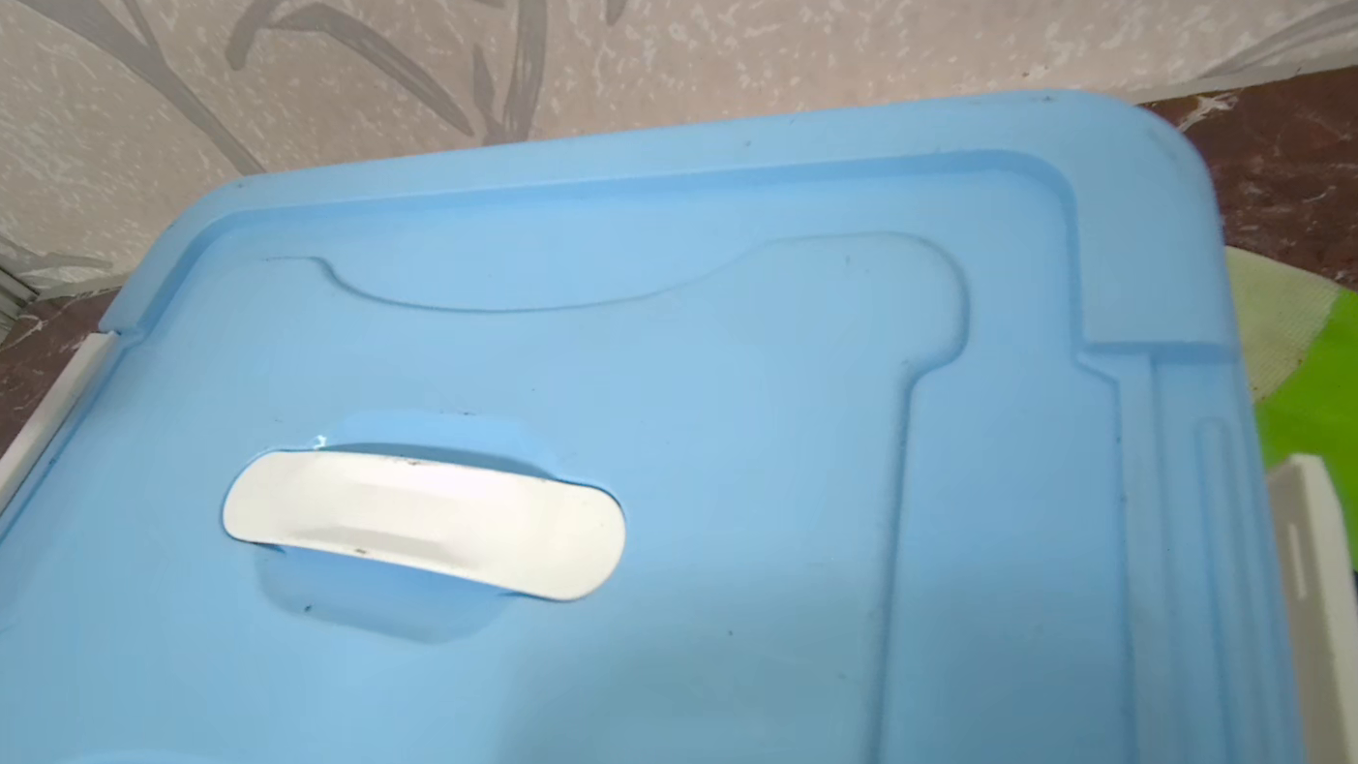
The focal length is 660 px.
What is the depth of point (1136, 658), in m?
0.10
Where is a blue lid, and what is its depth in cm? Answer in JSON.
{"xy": [868, 337], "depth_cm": 14.0}
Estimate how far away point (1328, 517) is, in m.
0.12
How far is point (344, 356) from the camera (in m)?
0.19
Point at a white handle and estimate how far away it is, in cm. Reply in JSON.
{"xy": [532, 535], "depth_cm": 14.2}
